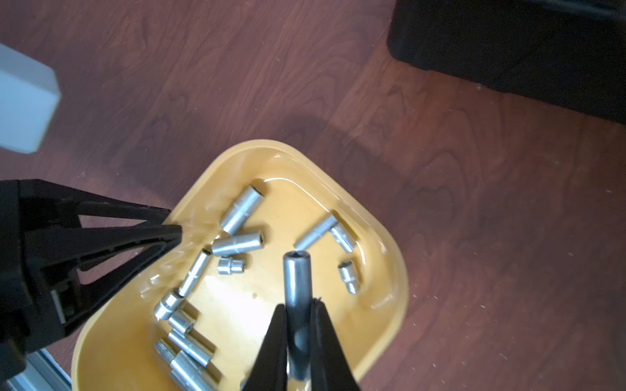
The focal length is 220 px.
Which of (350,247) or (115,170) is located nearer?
(350,247)

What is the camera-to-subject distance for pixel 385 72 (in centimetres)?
21.5

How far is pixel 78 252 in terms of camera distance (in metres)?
0.118

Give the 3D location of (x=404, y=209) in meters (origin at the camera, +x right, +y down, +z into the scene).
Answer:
(0.093, 0.015, 0.204)

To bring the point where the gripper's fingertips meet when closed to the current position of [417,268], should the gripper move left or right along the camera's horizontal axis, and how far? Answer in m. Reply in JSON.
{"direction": "right", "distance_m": 0.101}

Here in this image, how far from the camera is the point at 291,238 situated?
0.210 m

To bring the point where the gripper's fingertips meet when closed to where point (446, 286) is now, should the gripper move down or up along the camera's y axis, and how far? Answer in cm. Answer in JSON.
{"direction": "down", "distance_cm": 2.6}

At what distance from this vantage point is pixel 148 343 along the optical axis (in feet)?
0.688

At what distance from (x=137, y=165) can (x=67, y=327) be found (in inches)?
6.32

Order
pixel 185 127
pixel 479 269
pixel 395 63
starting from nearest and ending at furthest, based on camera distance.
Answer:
pixel 479 269 → pixel 395 63 → pixel 185 127

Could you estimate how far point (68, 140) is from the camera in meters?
0.252

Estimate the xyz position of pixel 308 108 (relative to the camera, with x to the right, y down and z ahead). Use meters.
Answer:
(0.004, -0.080, 0.222)

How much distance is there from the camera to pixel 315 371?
0.068 metres

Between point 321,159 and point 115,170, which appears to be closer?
point 321,159

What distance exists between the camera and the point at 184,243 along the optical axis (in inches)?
7.86

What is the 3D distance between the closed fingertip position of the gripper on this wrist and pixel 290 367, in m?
0.017

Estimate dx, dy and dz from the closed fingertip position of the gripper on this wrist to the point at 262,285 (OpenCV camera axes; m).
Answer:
(-0.041, 0.032, 0.114)

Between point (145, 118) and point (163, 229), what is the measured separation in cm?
14.8

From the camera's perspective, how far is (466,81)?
0.669 feet

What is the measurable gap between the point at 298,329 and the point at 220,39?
271mm

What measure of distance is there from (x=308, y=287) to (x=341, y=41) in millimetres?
228

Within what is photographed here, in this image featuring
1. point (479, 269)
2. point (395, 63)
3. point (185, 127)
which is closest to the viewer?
point (479, 269)

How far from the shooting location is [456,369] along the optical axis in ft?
0.615

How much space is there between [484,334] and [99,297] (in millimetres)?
291

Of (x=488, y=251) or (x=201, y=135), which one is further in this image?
(x=201, y=135)

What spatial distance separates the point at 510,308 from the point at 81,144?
18.01 inches

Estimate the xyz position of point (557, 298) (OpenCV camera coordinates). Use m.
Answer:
(0.210, 0.082, 0.183)
